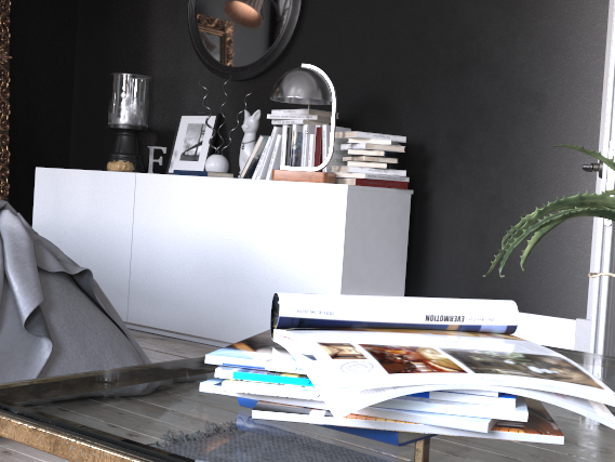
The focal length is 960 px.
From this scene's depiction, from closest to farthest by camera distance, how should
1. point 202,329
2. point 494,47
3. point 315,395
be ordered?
point 315,395, point 494,47, point 202,329

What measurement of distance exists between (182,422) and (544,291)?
12.1ft

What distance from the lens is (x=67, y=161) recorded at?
22.2ft

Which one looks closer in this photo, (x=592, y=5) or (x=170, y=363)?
(x=170, y=363)

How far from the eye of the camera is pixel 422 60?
4980 millimetres

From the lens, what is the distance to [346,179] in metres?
4.77

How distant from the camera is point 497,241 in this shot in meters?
4.70

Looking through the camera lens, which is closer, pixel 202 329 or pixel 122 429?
pixel 122 429

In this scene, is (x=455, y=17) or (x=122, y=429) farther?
(x=455, y=17)

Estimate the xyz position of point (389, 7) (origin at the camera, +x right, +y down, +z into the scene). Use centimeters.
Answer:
(44, -120, 511)

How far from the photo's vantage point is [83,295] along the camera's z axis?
11.5 feet

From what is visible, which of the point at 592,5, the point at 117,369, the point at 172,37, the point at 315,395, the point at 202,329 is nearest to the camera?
the point at 315,395

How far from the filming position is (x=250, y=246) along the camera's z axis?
4835 millimetres

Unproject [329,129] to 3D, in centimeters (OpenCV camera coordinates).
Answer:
(11, -53, 494)

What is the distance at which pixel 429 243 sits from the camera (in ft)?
16.2

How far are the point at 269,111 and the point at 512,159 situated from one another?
5.28 ft

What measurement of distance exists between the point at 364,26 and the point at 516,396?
437 centimetres

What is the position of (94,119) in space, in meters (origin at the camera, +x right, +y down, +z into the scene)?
(-1.47, -0.77, 6.62)

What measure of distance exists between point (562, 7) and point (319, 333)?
3797mm

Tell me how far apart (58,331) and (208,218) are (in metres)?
1.82

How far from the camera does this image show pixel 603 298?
3.31m

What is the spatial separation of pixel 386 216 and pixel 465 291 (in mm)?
555

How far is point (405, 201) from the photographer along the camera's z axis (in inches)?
191
